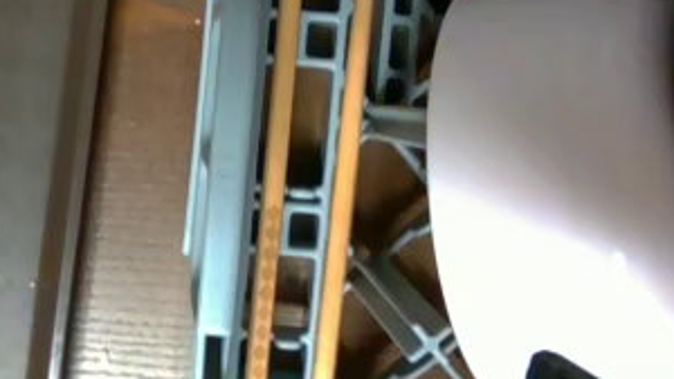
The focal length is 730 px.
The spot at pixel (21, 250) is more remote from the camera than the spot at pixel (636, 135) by 96 millimetres.
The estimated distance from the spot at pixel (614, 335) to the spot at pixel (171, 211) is 155 millimetres.
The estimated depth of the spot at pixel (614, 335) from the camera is 173 millimetres.
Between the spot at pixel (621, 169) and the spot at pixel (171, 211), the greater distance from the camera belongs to the spot at pixel (171, 211).
